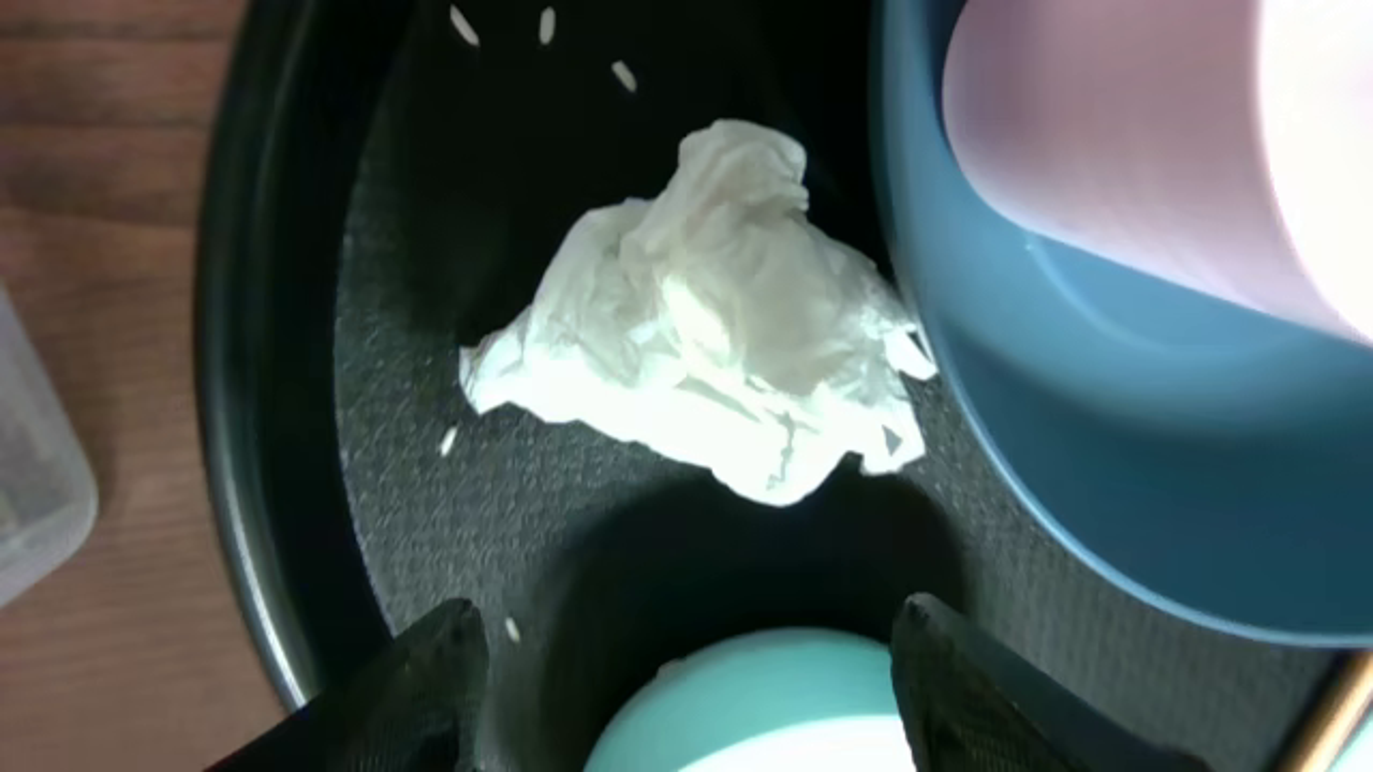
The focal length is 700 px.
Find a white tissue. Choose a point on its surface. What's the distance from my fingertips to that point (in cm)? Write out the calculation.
Where the fingertips would meet: pixel (684, 634), depth ≈ 9.5 cm
White tissue: pixel (709, 339), depth ≈ 12.2 cm
Ahead = object depth − fingertip depth = 12.2 − 9.5 = 2.7 cm
Right of the fingertips ≈ 0.4 cm
Down from the fingertips ≈ -4.2 cm
Straight-line distance = √(ahead² + right² + down²) = √(2.7² + 0.4² + (-4.2)²) = 5.0 cm
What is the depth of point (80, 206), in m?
0.13
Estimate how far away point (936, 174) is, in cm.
13.0
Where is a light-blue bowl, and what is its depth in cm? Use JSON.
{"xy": [1170, 414], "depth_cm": 15.8}
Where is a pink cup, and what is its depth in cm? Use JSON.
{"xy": [1161, 119], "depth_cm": 7.0}
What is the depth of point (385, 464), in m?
0.14
